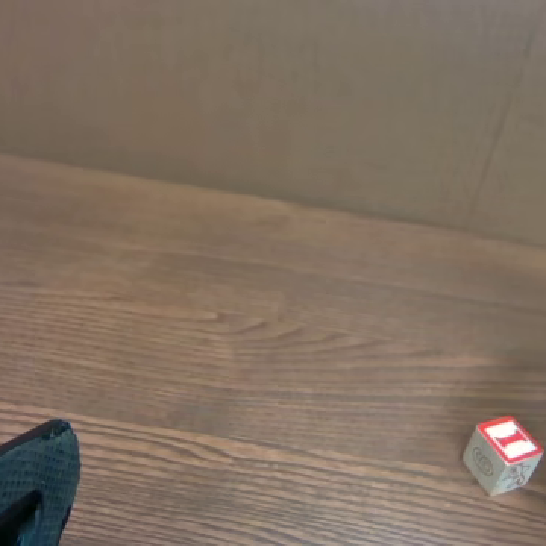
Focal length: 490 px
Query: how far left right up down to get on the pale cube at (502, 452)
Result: I'd say 10.0 cm right and 14.2 cm down.
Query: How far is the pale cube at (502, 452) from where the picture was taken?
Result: The depth is 28.0 cm.
